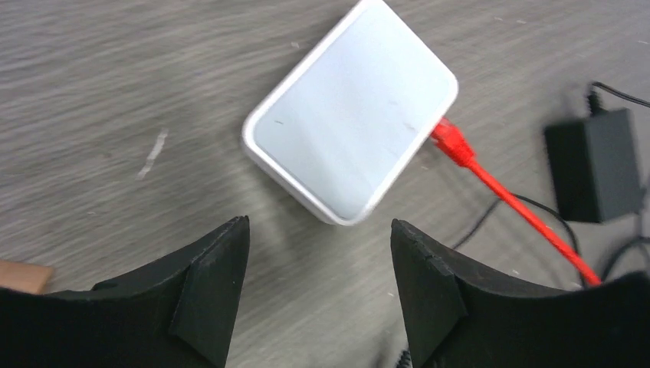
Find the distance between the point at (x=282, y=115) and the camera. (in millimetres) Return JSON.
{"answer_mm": 147}
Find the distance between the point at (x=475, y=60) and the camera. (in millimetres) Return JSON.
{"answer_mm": 218}
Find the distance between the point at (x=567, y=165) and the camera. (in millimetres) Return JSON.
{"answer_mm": 227}
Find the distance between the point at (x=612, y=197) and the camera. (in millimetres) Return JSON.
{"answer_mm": 216}
